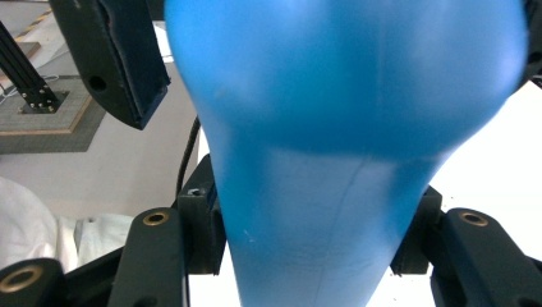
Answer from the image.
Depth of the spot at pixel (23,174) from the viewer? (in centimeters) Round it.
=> Approximately 112 cm.
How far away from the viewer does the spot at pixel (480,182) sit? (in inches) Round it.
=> Approximately 13 in.
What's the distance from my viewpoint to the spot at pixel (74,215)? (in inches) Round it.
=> Approximately 40 in.
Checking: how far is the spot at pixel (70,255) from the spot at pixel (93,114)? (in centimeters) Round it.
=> Approximately 122 cm.
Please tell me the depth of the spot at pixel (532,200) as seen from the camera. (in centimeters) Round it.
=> Approximately 32 cm.
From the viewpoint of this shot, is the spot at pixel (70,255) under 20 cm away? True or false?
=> False.
